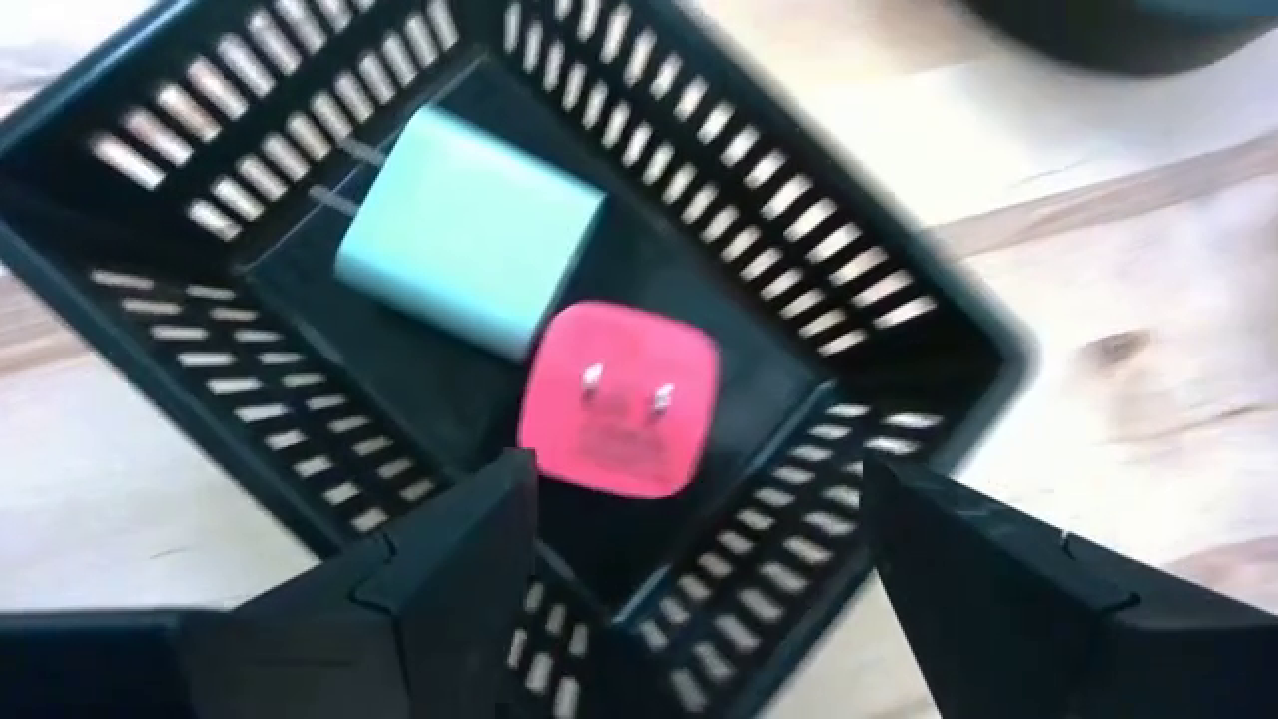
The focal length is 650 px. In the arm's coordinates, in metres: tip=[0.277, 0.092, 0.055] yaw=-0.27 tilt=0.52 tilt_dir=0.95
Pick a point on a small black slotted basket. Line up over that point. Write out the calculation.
Small black slotted basket: pixel (959, 342)
Spot straight below the gripper: (673, 473)
Offset right in the image ≈ 0.055 m
Offset up in the image ≈ 0.026 m
Image right, in the arm's axes = (cos(yaw), sin(yaw)) = (cos(-0.27), sin(-0.27)) = (0.964, -0.267)
Image up, in the arm's axes = (-sin(yaw), cos(yaw)) = (0.267, 0.964)
Move = offset right × image right + offset up × image up = 0.055 × (0.964, -0.267) + 0.026 × (0.267, 0.964) = (0.060, 0.010) m
Target = tip + move = (0.277, 0.092) + (0.060, 0.010) = (0.337, 0.102) m
Distance to move = √(0.060² + 0.010²) = 0.061 m
Lined up already (within 0.02 m)? 0.061 ≥ 0.02, so no
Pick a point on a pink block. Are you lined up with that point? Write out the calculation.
Pink block: pixel (622, 400)
Spot straight below the gripper: (673, 473)
Offset right in the image ≈ -0.010 m
Offset up in the image ≈ 0.015 m
Image right, in the arm's axes = (cos(yaw), sin(yaw)) = (cos(-0.27), sin(-0.27)) = (0.964, -0.267)
Image up, in the arm's axes = (-sin(yaw), cos(yaw)) = (0.267, 0.964)
Move = offset right × image right + offset up × image up = -0.010 × (0.964, -0.267) + 0.015 × (0.267, 0.964) = (-0.006, 0.017) m
Target = tip + move = (0.277, 0.092) + (-0.006, 0.017) = (0.271, 0.109) m
Distance to move = √((-0.006)² + 0.017²) = 0.018 m
Lined up (within 0.02 m)? 0.018 < 0.02, so yes
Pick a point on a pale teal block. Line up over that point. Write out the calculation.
Pale teal block: pixel (470, 228)
Spot straight below the gripper: (673, 473)
Offset right in the image ≈ -0.043 m
Offset up in the image ≈ 0.054 m
Image right, in the arm's axes = (cos(yaw), sin(yaw)) = (cos(-0.27), sin(-0.27)) = (0.964, -0.267)
Image up, in the arm's axes = (-sin(yaw), cos(yaw)) = (0.267, 0.964)
Move = offset right × image right + offset up × image up = -0.043 × (0.964, -0.267) + 0.054 × (0.267, 0.964) = (-0.027, 0.064) m
Target = tip + move = (0.277, 0.092) + (-0.027, 0.064) = (0.250, 0.156) m
Distance to move = √((-0.027)² + 0.064²) = 0.069 m
Lined up already (within 0.02 m)? 0.069 ≥ 0.02, so no
